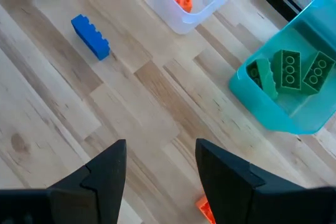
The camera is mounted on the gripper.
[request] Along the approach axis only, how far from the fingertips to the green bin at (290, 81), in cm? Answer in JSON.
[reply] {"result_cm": 21.6}
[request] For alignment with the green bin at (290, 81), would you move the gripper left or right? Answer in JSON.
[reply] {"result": "right"}
